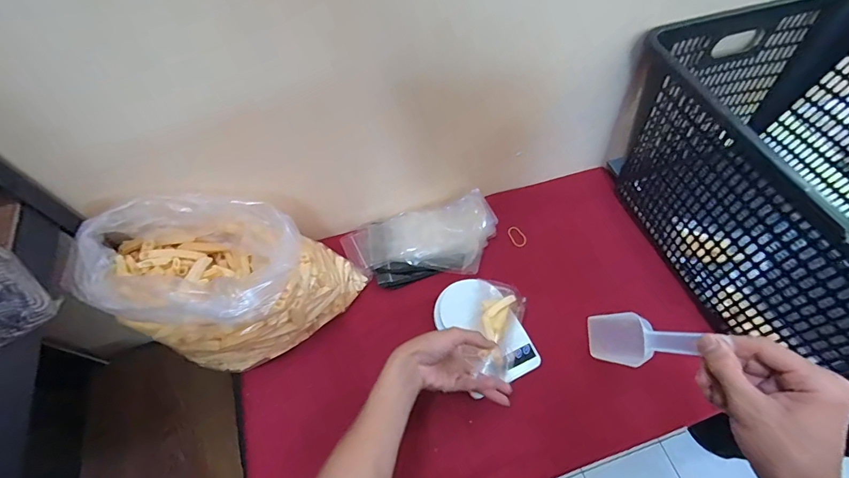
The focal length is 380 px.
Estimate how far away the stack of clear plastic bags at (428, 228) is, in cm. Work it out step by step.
Opposite edges: (352, 262), (496, 215)
Real span ≈ 28.3 cm
Span in pixels = sqrt((496 - 352)^2 + (262 - 215)^2) = 151 px
Distance = focal length * real span / span in pixels = 380 * 28.3 / 151 = 71.2 cm
